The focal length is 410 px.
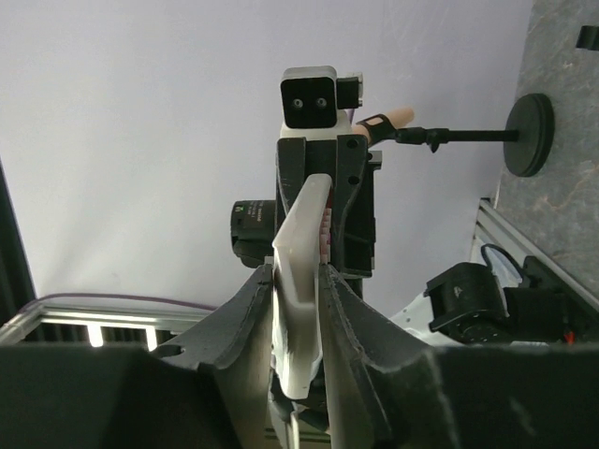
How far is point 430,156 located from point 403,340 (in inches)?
27.13

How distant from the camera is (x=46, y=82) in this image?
2.367 ft

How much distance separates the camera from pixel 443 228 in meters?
0.76

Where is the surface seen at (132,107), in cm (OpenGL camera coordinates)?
(-30.1, 21.2, -72.6)

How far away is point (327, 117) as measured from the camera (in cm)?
31.0

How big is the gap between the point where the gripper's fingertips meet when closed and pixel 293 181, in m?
0.13

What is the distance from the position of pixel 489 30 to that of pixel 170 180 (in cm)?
60.5

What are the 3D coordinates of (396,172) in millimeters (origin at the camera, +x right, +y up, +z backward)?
(176, 94, -732)

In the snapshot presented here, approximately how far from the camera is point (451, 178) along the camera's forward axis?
2.385 feet

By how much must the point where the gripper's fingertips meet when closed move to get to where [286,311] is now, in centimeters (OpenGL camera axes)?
(-0.3, -1.5, -0.1)

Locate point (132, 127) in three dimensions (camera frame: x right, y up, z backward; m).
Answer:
(-0.306, 0.178, -0.739)

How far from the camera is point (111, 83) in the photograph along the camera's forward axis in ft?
2.34

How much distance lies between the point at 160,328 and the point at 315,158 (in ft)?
2.33

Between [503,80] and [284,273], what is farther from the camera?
[503,80]

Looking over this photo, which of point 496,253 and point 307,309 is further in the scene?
point 496,253

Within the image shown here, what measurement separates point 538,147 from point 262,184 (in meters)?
0.45

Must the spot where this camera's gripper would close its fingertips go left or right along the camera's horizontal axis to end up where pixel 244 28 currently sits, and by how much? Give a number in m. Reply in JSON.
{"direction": "left", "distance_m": 0.089}

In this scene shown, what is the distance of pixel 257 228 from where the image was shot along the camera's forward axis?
0.37 meters

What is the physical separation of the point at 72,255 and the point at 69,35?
43.2 centimetres

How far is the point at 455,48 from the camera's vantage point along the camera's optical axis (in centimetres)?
65.0

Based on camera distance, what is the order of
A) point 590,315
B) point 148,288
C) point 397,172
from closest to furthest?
point 590,315, point 397,172, point 148,288

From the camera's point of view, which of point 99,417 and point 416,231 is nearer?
point 99,417

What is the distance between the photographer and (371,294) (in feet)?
2.71

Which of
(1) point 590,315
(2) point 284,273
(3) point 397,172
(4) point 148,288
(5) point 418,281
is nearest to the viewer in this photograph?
(2) point 284,273

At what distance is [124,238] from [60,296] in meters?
0.23

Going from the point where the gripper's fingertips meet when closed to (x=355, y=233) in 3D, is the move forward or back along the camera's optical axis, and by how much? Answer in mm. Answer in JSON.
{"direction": "forward", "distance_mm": 128}

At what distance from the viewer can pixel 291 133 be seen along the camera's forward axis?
0.32 meters
